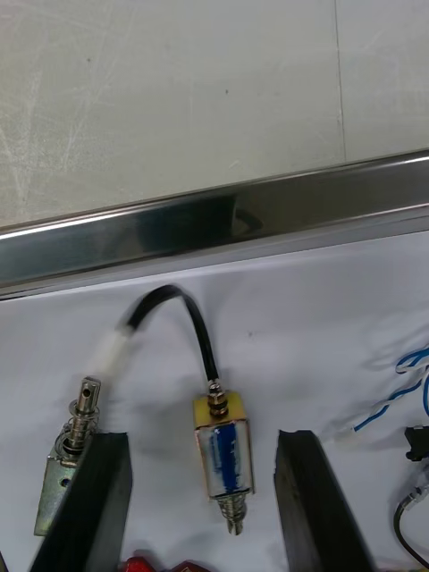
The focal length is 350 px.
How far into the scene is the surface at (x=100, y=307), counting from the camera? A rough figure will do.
4 inches
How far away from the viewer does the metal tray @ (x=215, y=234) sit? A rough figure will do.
3 inches
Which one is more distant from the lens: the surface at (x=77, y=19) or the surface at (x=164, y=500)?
The surface at (x=164, y=500)
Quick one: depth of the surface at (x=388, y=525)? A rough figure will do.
5 inches
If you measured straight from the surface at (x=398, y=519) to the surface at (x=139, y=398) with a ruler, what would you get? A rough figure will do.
4 inches
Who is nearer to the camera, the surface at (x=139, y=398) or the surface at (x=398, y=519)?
The surface at (x=139, y=398)
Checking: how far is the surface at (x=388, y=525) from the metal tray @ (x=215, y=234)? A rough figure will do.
6 inches
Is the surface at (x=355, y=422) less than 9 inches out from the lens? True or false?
True
